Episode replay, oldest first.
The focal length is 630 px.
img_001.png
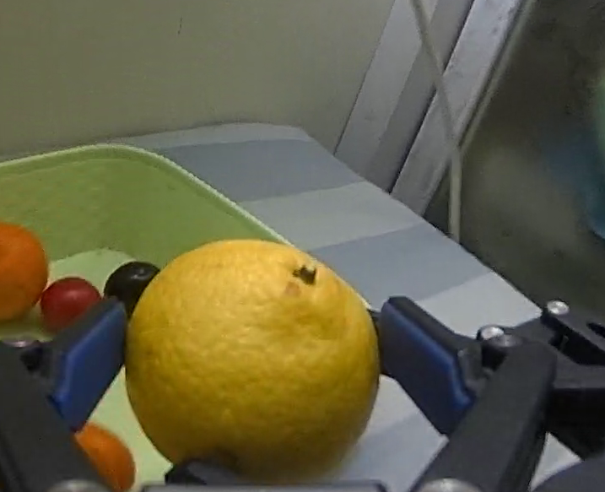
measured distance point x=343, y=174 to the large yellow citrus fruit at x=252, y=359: 37.3 centimeters.
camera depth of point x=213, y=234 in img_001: 29.4 centimeters.
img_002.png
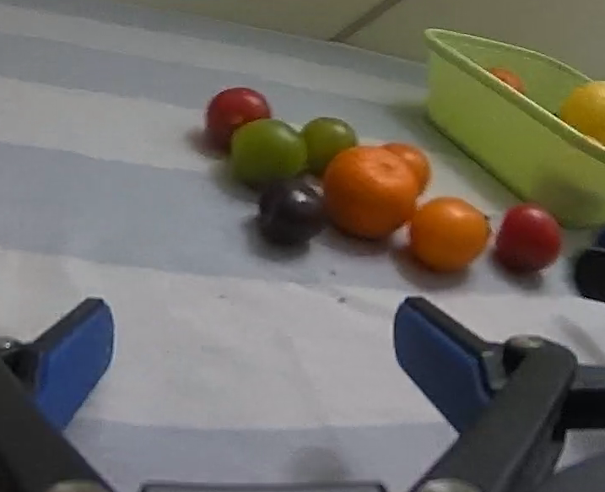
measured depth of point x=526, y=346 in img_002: 10.9 centimeters.
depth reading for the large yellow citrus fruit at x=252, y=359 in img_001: 12.1 centimeters.
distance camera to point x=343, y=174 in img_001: 48.3 centimeters.
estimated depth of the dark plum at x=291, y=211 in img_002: 22.9 centimeters.
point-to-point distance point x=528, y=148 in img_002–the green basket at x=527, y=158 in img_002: 0.7 centimeters.
